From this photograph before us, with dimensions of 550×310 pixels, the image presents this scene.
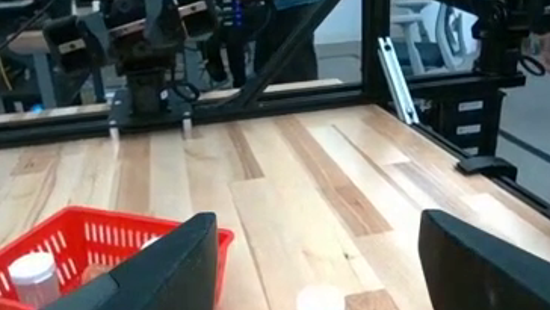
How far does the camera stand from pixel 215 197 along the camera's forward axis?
541 millimetres

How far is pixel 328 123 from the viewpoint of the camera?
2.506ft

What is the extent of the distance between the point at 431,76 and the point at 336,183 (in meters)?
0.455

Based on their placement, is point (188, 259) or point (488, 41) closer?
point (188, 259)

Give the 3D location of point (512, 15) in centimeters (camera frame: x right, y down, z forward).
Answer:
(41.1, -24.0, 83.4)

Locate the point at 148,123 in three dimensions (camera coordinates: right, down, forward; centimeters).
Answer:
(-19.4, -4.9, 75.4)

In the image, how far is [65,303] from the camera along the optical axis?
0.066 meters

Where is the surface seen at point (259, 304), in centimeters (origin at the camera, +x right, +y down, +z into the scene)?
(-1.2, 11.2, 36.9)

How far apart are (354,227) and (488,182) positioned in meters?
0.187

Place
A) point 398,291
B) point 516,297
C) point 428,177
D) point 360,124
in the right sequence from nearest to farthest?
point 516,297, point 398,291, point 428,177, point 360,124

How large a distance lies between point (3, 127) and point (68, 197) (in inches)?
12.28

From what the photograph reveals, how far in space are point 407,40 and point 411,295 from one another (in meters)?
3.204

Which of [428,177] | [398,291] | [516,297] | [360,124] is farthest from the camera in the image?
[360,124]

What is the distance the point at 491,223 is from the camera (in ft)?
1.501

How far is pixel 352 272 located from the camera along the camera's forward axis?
398 millimetres

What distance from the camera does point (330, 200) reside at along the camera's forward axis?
1.718 feet

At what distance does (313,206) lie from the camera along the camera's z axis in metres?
0.511

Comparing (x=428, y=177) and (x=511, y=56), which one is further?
(x=511, y=56)

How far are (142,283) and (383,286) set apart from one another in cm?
33.3

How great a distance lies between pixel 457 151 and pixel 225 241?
1.325 feet

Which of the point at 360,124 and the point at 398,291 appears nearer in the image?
the point at 398,291

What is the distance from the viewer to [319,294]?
0.912ft

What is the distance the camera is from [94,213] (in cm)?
38.8
